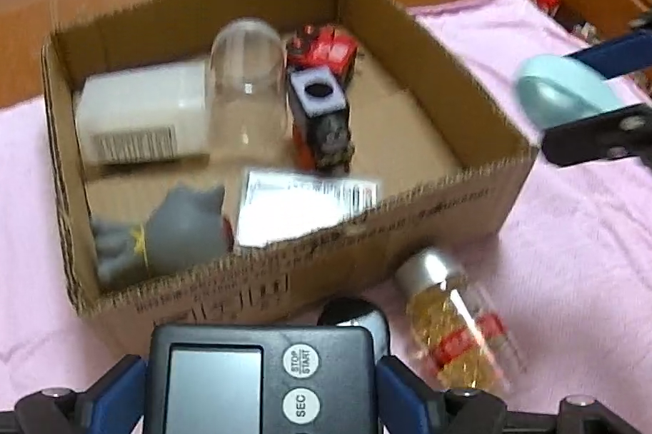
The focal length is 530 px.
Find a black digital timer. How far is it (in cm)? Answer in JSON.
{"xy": [257, 407], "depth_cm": 13.5}
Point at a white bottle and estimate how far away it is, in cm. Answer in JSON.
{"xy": [143, 112], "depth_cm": 31.3}
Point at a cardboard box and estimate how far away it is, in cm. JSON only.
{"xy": [306, 251], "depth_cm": 24.4}
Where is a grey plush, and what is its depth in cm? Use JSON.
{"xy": [163, 235], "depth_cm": 26.9}
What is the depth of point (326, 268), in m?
0.27
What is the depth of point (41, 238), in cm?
33.2
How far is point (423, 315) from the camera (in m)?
0.27
